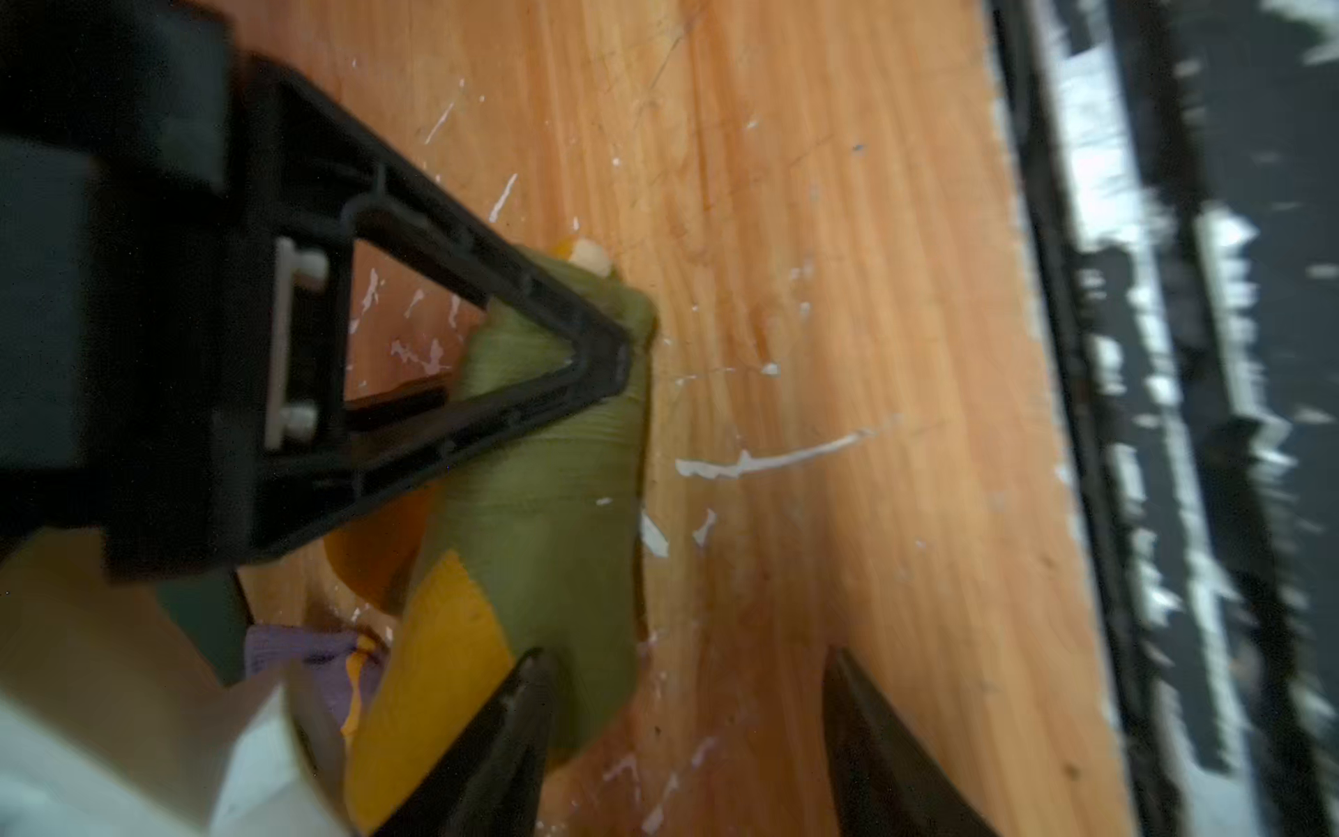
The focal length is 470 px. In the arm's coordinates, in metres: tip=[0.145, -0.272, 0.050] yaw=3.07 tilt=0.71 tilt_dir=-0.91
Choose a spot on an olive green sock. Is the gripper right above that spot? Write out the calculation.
Olive green sock: at (551, 522)
Going straight down, the gripper lands at: (741, 612)
Error right in the picture ≈ -0.030 m
Error up in the picture ≈ 0.026 m
Picture right, in the arm's axes = (cos(yaw), sin(yaw)) = (cos(3.07), sin(3.07)) = (-0.997, 0.072)
Picture up, in the arm's axes = (-sin(yaw), cos(yaw)) = (-0.072, -0.997)
Move = error right * picture right + error up * picture up = -0.030 * (-0.997, 0.072) + 0.026 * (-0.072, -0.997) = (0.028, -0.028) m
Target = tip + move = (0.145, -0.272) + (0.028, -0.028) = (0.173, -0.300) m
Length of the move = sqrt(0.028^2 + (-0.028)^2) = 0.040 m
Lined up (within 0.02 m)? 0.040 >= 0.02, so no
